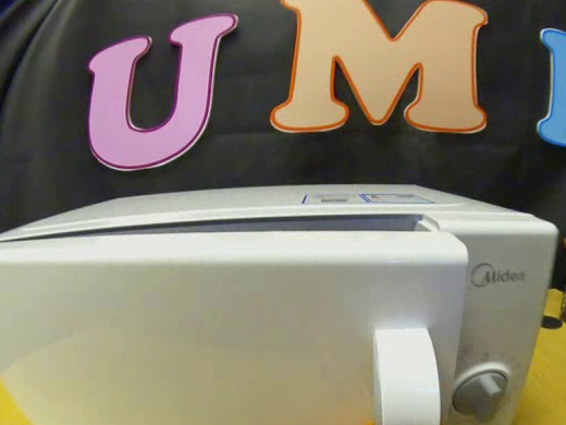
[request] How much distance separates the camera from the white microwave oven at column 253, row 331 in mm?
[reply] The depth is 129mm.
[request] Which is farther from the spot the photo was taken from, the surface at column 230, row 314 or the white door handle at column 405, row 396?
[reply] The surface at column 230, row 314 is further away.
[request] Checking: how far is the surface at column 555, row 147 from my camera right now in mm?
[reply] Somewhere near 475mm.
[request] How far does the camera sit from the surface at column 214, row 57 in mm?
[reply] 516mm, roughly.
[request] Give the depth of the surface at column 403, row 83 relative to the camera. (Unit: mm)
[reply] Close to 483mm.
[request] If you stretched a string from the white microwave oven at column 253, row 331 straight to the surface at column 214, row 57, how long would it be in mm?
[reply] 527mm
